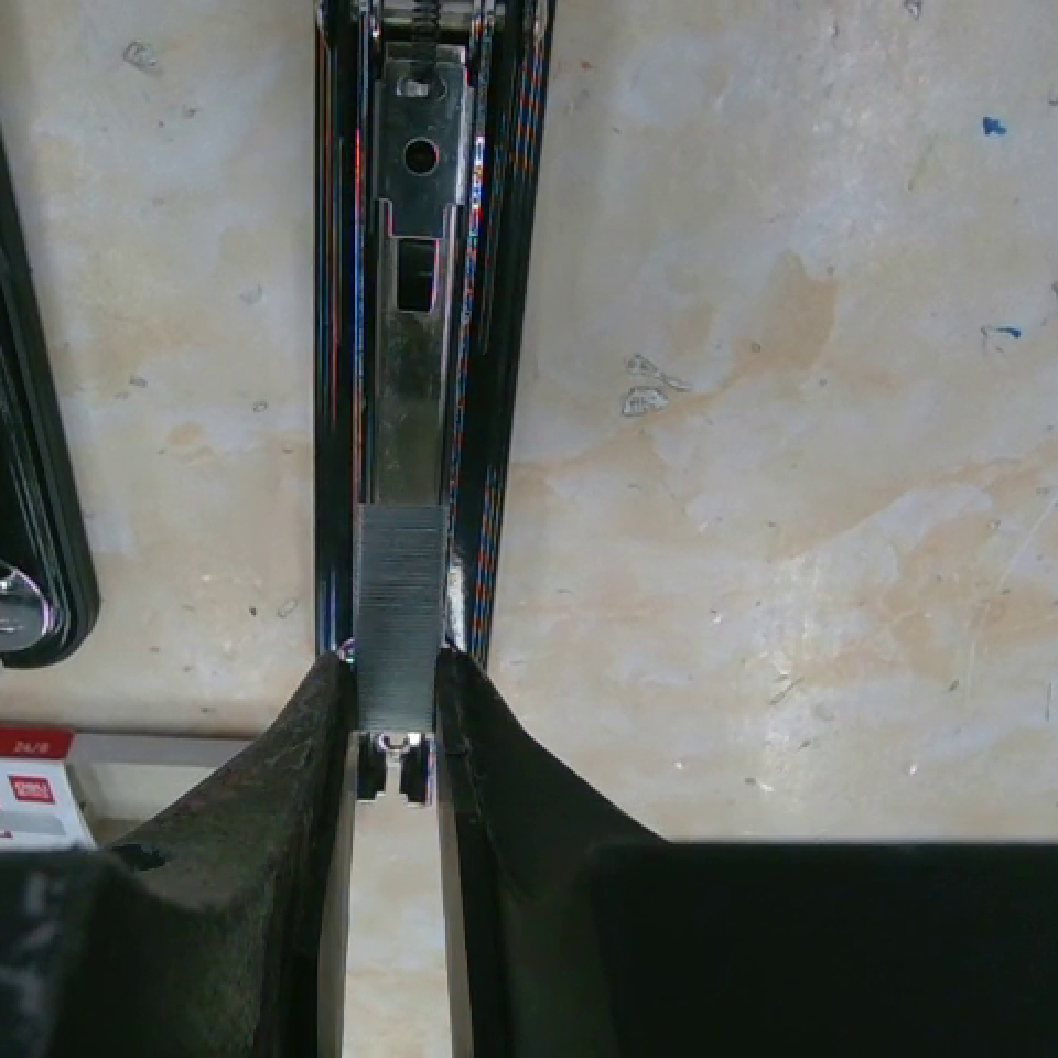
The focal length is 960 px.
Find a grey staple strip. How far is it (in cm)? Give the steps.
Position in the image: (400, 538)
Edge pixels: (356, 617), (442, 619)
Span in the image = sqrt((442 - 356)**2 + (619 - 617)**2) = 86 px
True span ~ 1.2 cm
Distance = focal length * true span / span in the image = 960 * 1.2 / 86 = 13.4 cm
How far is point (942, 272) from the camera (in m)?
0.148
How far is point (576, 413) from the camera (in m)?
0.168
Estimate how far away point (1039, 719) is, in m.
0.208
